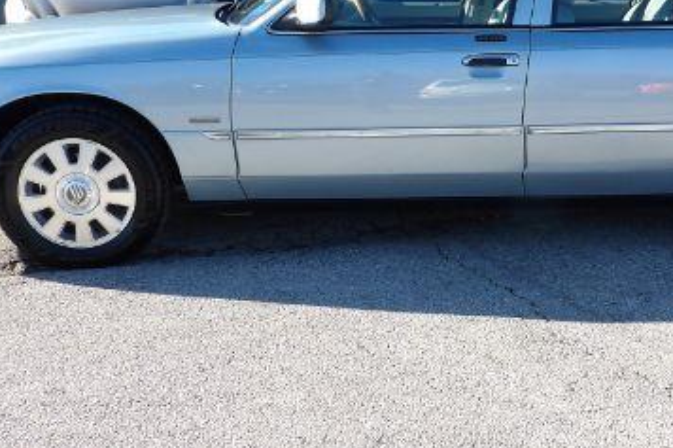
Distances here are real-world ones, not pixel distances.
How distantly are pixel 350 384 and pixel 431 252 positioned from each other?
1495 mm

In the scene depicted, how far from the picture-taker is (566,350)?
12.1ft

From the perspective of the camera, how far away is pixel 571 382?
344 centimetres

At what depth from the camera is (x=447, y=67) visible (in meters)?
4.36

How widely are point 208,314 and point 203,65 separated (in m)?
1.09

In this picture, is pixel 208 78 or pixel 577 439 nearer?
pixel 577 439

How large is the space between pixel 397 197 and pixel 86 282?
1.42 metres

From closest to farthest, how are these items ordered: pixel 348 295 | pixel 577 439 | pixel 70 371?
pixel 577 439 → pixel 70 371 → pixel 348 295

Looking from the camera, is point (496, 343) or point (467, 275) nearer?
point (496, 343)

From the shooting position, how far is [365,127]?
4427mm

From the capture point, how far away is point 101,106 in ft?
14.8

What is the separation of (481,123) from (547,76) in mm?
360

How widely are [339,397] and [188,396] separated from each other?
1.64ft

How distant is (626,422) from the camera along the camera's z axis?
3.15 meters

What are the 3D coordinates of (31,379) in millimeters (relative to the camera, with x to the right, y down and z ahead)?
(-1034, 527, 3601)

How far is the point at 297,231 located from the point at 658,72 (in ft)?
6.49

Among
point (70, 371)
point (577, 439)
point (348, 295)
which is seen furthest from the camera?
point (348, 295)

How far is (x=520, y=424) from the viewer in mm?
3161

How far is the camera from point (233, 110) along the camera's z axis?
4.43 meters

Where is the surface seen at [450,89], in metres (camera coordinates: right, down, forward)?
(0.50, -0.59, 4.38)

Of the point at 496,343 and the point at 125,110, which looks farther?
the point at 125,110

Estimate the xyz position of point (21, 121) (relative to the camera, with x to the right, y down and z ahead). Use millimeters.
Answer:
(-1354, -446, 4536)

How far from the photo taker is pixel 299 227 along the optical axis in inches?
208
